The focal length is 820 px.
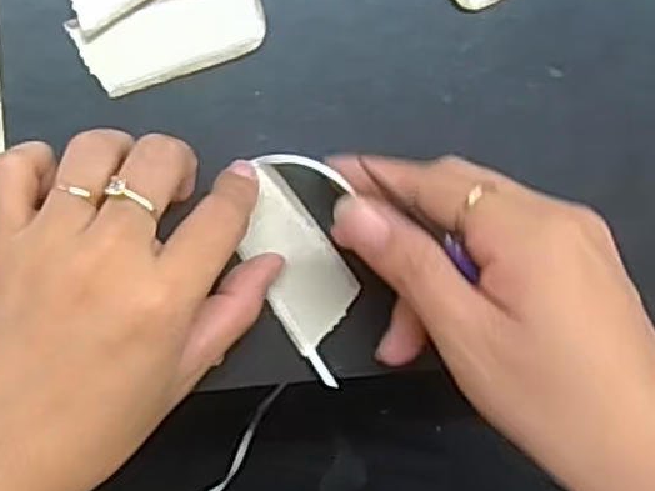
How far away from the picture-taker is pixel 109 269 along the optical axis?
0.248 meters

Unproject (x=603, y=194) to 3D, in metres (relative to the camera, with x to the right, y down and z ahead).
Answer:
(0.102, -0.021, 0.336)

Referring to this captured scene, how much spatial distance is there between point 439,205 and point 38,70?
6.14 inches

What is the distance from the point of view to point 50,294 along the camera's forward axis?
0.249 m

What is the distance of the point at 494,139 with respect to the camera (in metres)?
0.328

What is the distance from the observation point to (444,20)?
1.054 feet

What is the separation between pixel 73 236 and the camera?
9.98 inches

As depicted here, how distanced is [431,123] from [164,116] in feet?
0.340

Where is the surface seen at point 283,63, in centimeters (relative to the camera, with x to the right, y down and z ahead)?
(-1.7, -7.1, 31.3)

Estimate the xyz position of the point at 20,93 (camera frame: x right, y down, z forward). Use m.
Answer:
(-0.118, -0.058, 0.297)

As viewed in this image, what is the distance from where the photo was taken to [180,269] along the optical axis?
0.256 m

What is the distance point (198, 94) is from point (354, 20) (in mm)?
67

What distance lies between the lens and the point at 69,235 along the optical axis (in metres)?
0.254

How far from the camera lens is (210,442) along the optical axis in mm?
479

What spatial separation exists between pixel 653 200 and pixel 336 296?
0.414 feet

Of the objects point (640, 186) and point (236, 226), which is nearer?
point (236, 226)

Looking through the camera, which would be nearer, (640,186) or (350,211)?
(350,211)

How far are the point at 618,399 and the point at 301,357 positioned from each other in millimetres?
112

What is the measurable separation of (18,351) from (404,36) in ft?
0.606

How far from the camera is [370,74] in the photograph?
1.053 feet
